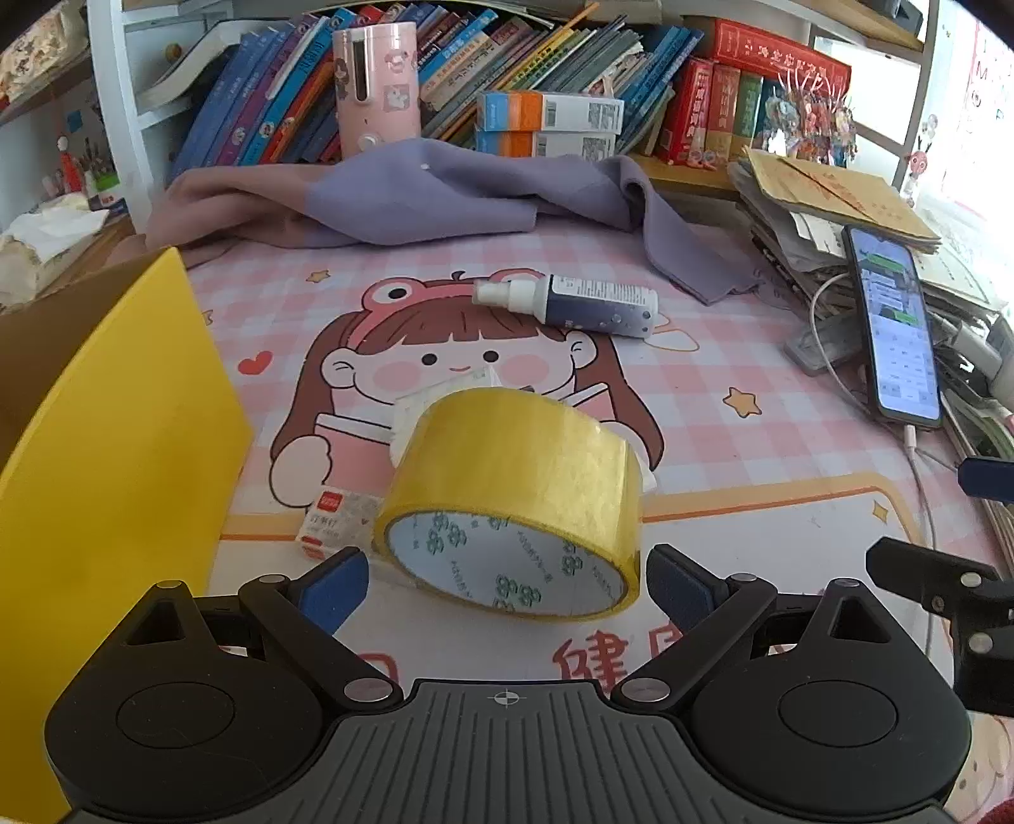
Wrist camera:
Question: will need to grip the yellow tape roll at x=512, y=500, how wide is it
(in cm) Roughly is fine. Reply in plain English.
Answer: To grasp the yellow tape roll at x=512, y=500, the gripper must open about 7 cm.

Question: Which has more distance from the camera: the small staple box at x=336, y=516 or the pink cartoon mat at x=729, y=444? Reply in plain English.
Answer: From the camera's viewpoint, the farther of the pink cartoon mat at x=729, y=444 and the small staple box at x=336, y=516 is the pink cartoon mat.

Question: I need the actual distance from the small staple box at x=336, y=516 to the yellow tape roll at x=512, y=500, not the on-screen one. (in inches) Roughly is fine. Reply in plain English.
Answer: Between the small staple box at x=336, y=516 and the yellow tape roll at x=512, y=500, the distance is 4 in.

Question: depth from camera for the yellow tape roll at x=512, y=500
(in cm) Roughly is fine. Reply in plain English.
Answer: The depth of the yellow tape roll at x=512, y=500 is 12 cm.

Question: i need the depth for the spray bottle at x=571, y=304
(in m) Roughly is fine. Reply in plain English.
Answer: The spray bottle at x=571, y=304 sits 0.28 m from the camera.

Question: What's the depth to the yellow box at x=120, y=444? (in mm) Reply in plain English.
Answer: In this image, the depth of the yellow box at x=120, y=444 is roughly 124 mm.

